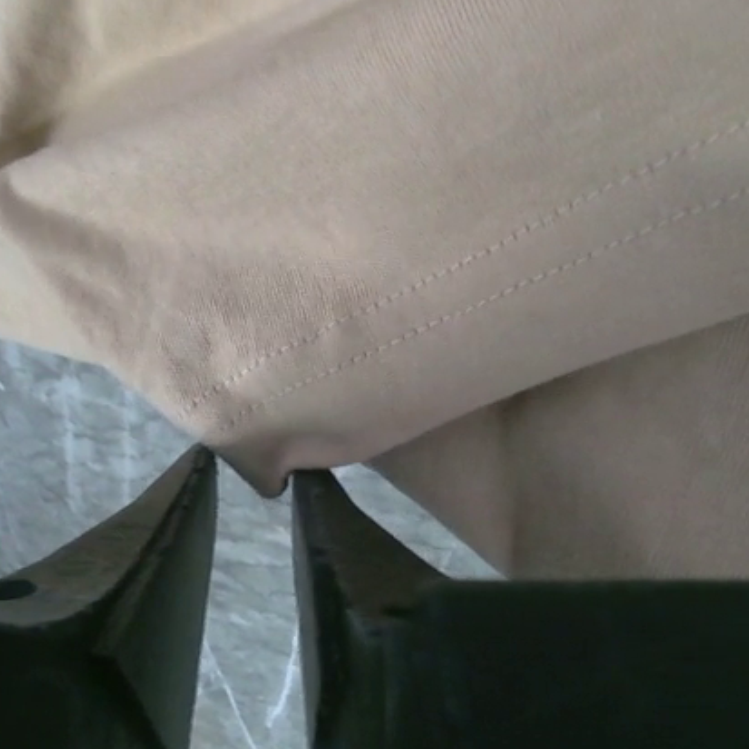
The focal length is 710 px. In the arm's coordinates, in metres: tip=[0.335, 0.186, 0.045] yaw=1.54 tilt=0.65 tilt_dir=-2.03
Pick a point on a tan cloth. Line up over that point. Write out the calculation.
Tan cloth: pixel (345, 193)
Spot straight below the gripper: (251, 460)
Offset right in the image ≈ 0.011 m
Offset up in the image ≈ 0.055 m
Image right, in the arm's axes = (cos(yaw), sin(yaw)) = (cos(1.54), sin(1.54)) = (0.031, 1.000)
Image up, in the arm's axes = (-sin(yaw), cos(yaw)) = (-1.000, 0.031)
Move = offset right × image right + offset up × image up = 0.011 × (0.031, 1.000) + 0.055 × (-1.000, 0.031) = (-0.055, 0.013) m
Target = tip + move = (0.335, 0.186) + (-0.055, 0.013) = (0.280, 0.199) m
Distance to move = √((-0.055)² + 0.013²) = 0.057 m
Lined up to begin with (within 0.02 m)? 0.057 ≥ 0.02, so no
